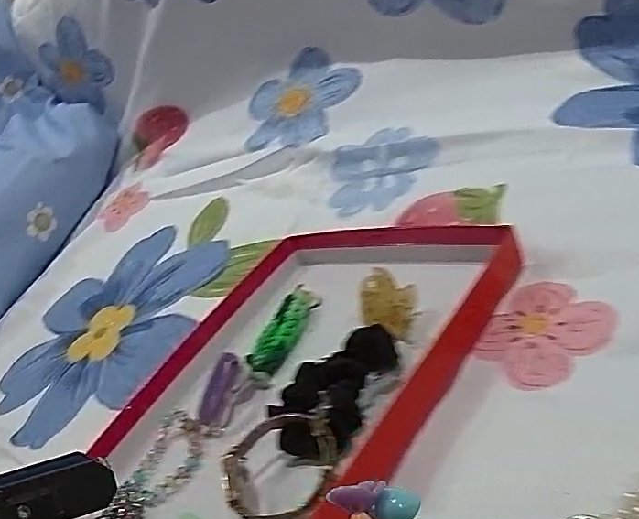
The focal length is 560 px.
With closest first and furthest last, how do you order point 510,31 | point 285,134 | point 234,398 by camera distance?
point 234,398, point 510,31, point 285,134

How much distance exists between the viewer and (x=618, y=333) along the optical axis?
0.858ft

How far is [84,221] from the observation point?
0.767 m

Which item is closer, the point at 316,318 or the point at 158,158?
the point at 316,318

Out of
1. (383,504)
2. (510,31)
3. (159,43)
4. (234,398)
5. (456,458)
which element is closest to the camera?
(383,504)

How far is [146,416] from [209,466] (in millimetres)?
87

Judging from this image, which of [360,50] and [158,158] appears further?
[158,158]

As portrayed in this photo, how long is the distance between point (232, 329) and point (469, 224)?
0.195 meters

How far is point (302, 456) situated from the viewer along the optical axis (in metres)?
0.285

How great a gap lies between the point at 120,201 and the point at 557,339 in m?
0.603

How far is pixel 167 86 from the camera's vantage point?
73.2 centimetres

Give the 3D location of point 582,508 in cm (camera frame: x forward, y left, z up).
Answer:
(19.5, -10.9, -9.7)

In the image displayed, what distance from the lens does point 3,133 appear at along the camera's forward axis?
807 mm

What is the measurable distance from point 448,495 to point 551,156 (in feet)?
0.939

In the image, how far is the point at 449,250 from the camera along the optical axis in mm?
377

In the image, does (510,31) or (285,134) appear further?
(285,134)

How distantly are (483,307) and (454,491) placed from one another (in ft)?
0.373

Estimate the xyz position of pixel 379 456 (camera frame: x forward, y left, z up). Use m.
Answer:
(0.245, -0.027, -0.089)

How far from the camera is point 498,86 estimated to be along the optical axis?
19.77 inches

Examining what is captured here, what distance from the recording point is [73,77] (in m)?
0.809

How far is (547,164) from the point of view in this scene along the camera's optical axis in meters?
0.401

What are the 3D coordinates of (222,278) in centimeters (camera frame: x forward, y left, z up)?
(49.9, 8.6, -1.6)

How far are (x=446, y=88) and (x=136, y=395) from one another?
397 mm
